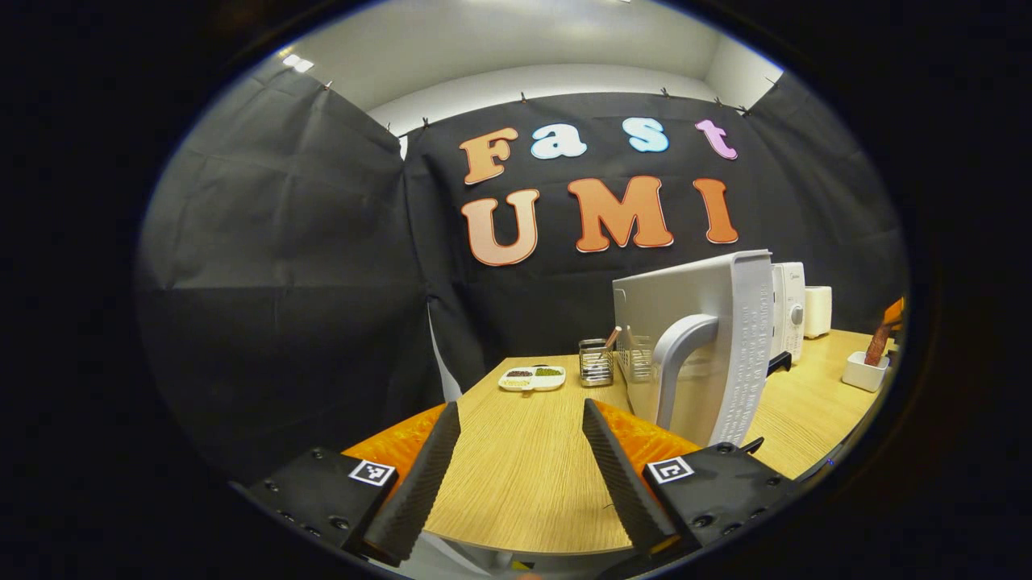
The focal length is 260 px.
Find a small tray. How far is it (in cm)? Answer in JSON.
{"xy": [535, 381], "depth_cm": 58.1}
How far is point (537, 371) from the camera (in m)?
0.66
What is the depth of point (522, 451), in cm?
29.8
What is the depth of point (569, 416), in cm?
40.2
